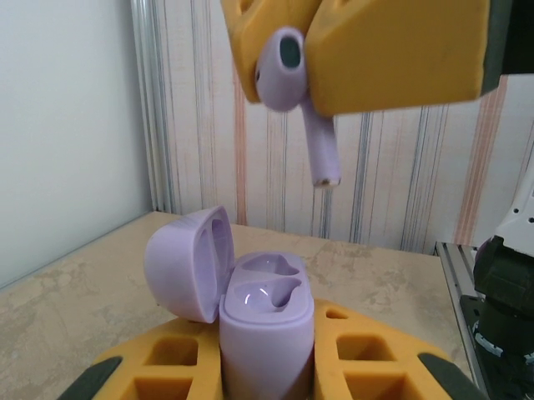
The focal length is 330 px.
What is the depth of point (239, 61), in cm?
6.9
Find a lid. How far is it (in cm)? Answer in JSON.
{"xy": [189, 258], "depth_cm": 6.7}
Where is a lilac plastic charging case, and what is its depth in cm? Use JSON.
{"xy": [259, 293], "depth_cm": 7.4}
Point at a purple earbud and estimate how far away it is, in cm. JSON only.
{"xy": [280, 68], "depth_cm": 5.9}
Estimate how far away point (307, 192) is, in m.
0.804
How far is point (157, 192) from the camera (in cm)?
93.9
